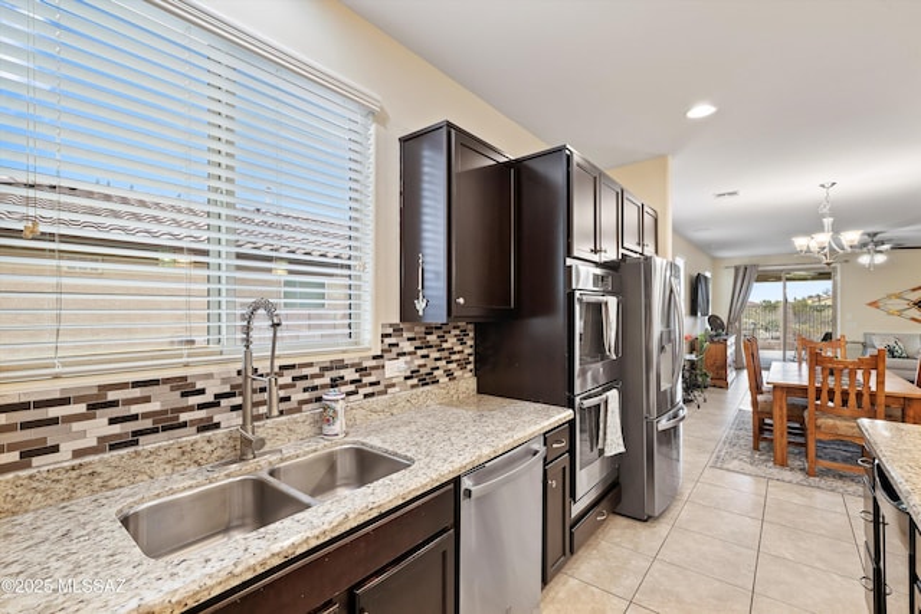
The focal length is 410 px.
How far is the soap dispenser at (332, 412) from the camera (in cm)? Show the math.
Opposite edges: (333, 387), (333, 437)
Real span ~ 19.7 cm
Apparent span = 437 - 387 = 50 px
Distance from the camera = focal length * real span / apparent span = 410 * 19.7 / 50 = 161.5 cm
